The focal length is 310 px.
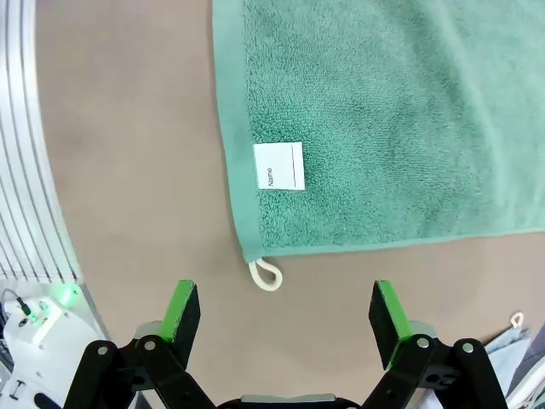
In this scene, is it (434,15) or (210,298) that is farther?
(210,298)

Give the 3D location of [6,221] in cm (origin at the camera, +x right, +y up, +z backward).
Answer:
(-42.0, -1.6, -35.3)

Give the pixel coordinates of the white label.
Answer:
[278, 164]

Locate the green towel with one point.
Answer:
(383, 102)

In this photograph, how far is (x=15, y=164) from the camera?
317mm

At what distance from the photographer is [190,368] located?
0.288 m

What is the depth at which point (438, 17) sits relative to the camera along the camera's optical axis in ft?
0.513

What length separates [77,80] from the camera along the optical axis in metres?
0.163

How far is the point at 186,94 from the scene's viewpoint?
17.6 cm

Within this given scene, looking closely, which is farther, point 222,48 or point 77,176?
point 77,176

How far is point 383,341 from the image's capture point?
117mm

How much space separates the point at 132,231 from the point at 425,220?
0.734 feet

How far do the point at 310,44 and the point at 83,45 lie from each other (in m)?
0.147

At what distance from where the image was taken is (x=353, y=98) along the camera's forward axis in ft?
0.593

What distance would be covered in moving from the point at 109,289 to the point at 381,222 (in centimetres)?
23.0

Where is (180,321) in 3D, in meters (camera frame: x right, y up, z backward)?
(-0.038, -0.044, -0.115)

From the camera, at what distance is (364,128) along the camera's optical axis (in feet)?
0.621

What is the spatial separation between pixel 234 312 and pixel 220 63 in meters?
0.193

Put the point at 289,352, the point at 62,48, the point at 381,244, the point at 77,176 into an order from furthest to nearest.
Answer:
the point at 289,352 > the point at 381,244 > the point at 77,176 > the point at 62,48
